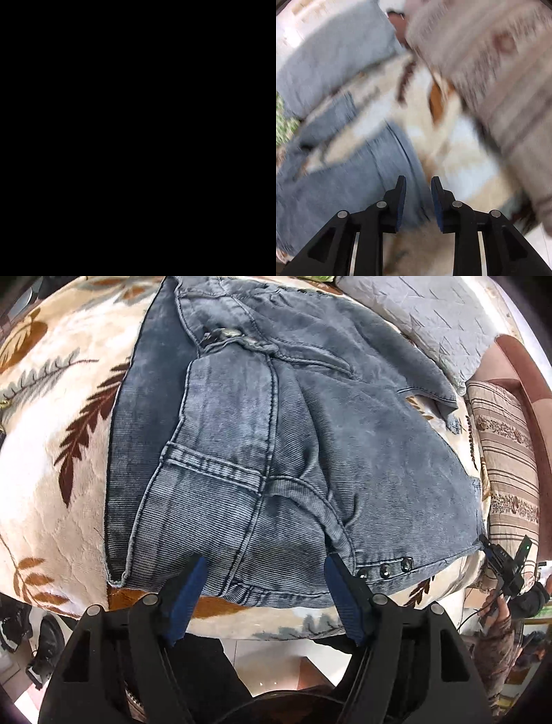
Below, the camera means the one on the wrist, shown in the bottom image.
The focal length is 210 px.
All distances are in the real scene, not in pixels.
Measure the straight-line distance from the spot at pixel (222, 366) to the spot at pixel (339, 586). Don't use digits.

Sixteen centimetres.

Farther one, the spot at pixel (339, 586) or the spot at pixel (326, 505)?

The spot at pixel (326, 505).

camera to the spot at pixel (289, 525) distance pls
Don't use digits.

Twelve centimetres.

